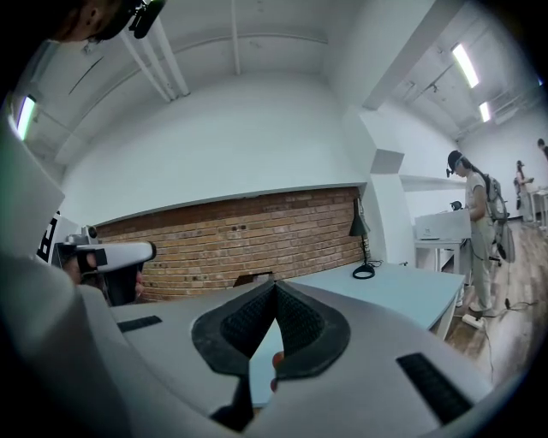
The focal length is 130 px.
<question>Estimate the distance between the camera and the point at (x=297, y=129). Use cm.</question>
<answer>I'd say 98.3 cm.</answer>
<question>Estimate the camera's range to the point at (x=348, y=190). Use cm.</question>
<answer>I'd say 109.7 cm.</answer>
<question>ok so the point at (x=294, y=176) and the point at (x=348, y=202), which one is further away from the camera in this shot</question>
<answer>That would be the point at (x=348, y=202).</answer>
